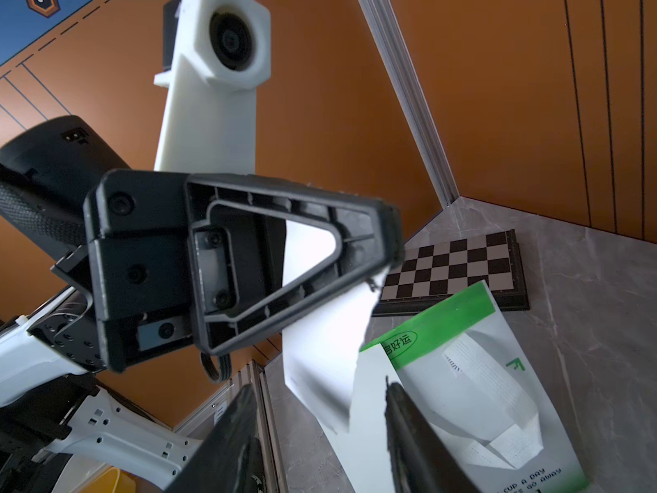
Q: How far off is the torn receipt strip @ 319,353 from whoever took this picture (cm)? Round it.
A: 10 cm
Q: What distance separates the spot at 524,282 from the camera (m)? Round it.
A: 0.49 m
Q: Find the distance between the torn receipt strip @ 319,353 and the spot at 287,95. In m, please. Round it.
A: 0.62 m
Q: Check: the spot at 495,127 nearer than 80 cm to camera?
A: Yes
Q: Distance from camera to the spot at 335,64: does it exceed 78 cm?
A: No
